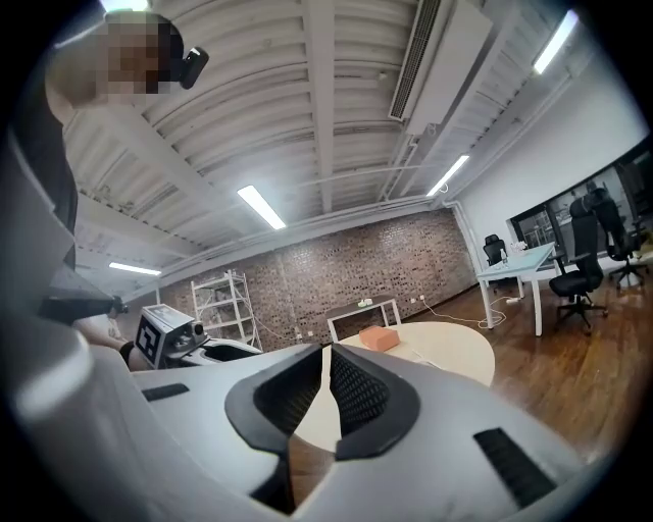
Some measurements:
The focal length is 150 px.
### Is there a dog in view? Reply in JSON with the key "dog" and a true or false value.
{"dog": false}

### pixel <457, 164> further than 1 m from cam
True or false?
True.

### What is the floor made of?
Brown wood

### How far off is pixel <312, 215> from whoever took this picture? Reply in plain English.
3.39 m.

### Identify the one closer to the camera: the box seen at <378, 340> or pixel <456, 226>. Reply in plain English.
Looks like the box seen at <378, 340>.

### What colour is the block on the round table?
The block on the round table is orange.

